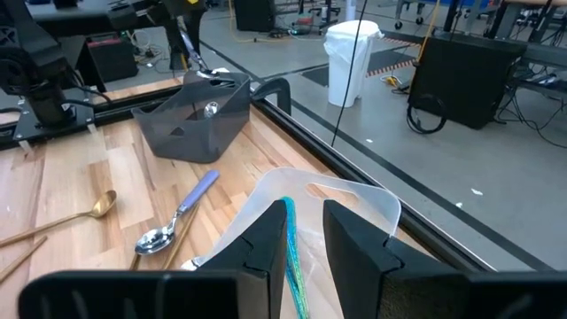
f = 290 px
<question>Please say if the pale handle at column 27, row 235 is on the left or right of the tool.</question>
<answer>Left.</answer>
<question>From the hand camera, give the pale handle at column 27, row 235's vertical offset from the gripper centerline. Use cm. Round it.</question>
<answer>Down 15 cm.</answer>
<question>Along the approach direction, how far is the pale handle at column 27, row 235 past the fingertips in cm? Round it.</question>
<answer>Roughly 20 cm.</answer>
